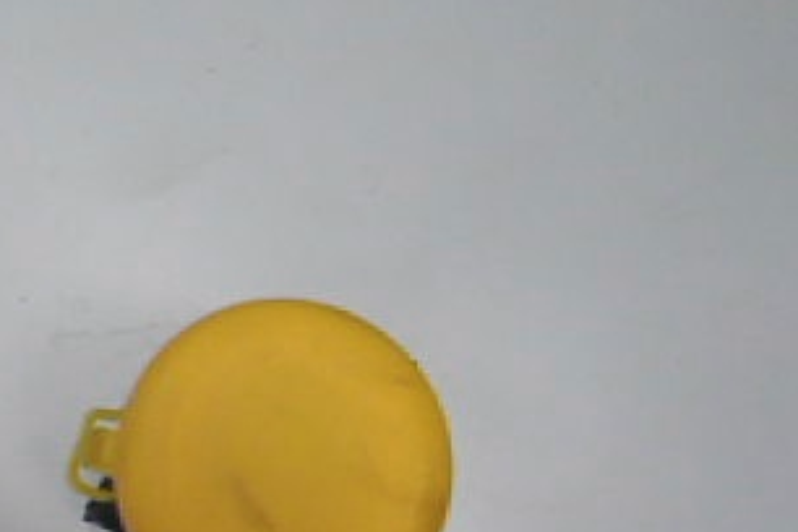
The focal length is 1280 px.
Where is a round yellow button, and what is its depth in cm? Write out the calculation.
Pixel: (285, 444)
Edge pixels: (118, 468), (449, 468)
Size in the image = 449 - 118 = 331 px
True size ≈ 3.8 cm
Depth = focal length × true size / size in the image = 1280 × 3.8 / 331 = 14.7 cm
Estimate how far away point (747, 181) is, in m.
0.246
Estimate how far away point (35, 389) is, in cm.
21.3
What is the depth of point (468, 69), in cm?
23.7
